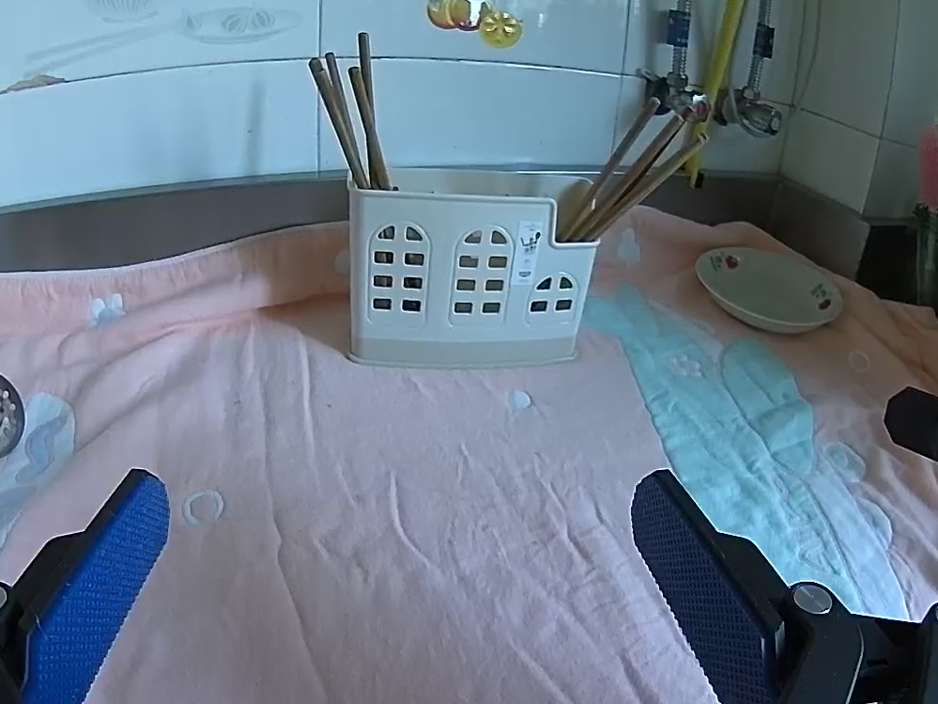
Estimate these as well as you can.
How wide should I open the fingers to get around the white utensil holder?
Approx. 0.186 m
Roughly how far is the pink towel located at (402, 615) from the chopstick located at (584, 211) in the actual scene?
Approx. 0.321 m
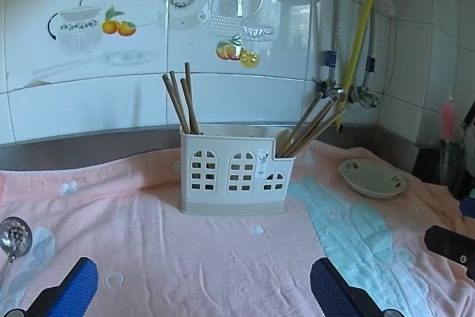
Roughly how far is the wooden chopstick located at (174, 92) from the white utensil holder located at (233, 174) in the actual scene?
Approx. 0.162 m
